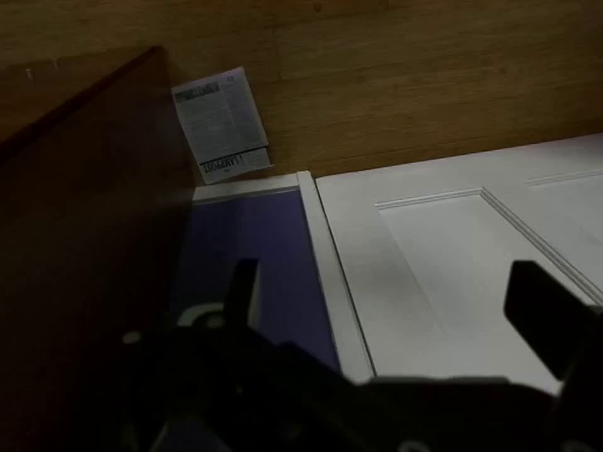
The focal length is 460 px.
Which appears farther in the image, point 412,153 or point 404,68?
point 412,153

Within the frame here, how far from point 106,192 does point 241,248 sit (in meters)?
0.445

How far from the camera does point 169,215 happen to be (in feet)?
3.364

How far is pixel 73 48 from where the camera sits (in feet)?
3.869

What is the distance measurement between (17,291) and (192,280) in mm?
570

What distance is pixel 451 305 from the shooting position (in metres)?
0.816

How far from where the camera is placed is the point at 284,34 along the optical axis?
3.969 feet

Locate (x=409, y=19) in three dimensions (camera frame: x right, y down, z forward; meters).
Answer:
(0.285, -0.546, 1.223)

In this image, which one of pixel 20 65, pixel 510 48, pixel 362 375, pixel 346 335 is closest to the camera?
pixel 362 375

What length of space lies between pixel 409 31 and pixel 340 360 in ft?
3.057

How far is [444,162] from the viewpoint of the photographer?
1.388 m

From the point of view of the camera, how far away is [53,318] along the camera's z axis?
0.469 m

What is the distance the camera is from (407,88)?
1313 millimetres

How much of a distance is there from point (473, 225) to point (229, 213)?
2.019 ft

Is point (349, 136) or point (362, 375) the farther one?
point (349, 136)

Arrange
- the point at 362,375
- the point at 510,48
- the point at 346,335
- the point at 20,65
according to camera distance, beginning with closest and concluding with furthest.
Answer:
the point at 362,375, the point at 346,335, the point at 20,65, the point at 510,48

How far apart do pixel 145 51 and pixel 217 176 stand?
428 mm

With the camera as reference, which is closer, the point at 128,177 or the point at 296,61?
the point at 128,177

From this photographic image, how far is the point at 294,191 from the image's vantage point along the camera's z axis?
130.9cm

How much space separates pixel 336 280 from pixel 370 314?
0.335 feet

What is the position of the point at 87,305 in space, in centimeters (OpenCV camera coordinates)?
(-25.8, 9.6, 55.2)

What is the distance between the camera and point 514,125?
4.600ft

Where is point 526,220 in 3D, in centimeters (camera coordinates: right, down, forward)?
(49.2, -1.3, 101.6)
